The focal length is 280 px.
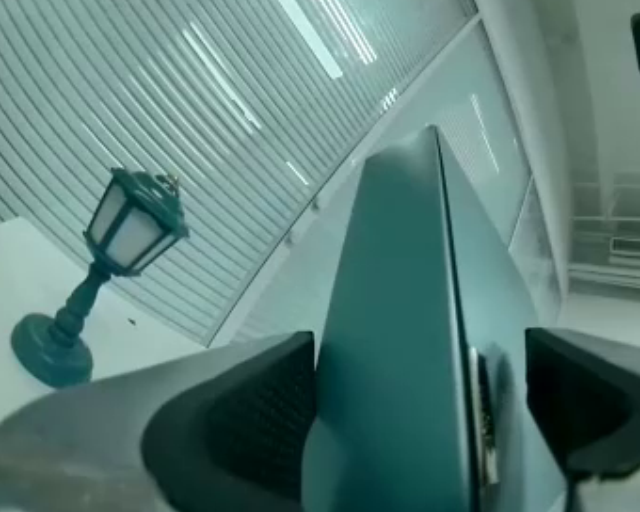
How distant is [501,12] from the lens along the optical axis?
0.893 m

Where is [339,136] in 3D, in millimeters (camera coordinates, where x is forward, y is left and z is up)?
(644, -37, 282)

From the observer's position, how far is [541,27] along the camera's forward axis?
45.95 inches

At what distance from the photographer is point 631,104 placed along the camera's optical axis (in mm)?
1036

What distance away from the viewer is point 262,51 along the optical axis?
503mm

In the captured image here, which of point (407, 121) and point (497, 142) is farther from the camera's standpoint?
point (497, 142)

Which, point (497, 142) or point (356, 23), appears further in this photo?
point (497, 142)

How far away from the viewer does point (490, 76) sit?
0.951 metres

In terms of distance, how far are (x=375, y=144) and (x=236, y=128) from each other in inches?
14.02

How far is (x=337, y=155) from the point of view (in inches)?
25.69

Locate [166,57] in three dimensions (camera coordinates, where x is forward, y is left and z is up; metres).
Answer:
(0.424, 0.292, 0.318)

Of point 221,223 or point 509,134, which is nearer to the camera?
point 221,223

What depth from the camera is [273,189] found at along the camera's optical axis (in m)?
0.593

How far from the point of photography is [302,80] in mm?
561

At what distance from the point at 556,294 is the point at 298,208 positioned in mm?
2884

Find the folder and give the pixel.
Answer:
(420,320)

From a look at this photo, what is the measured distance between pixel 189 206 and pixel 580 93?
2578 mm

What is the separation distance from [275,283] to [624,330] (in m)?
3.295
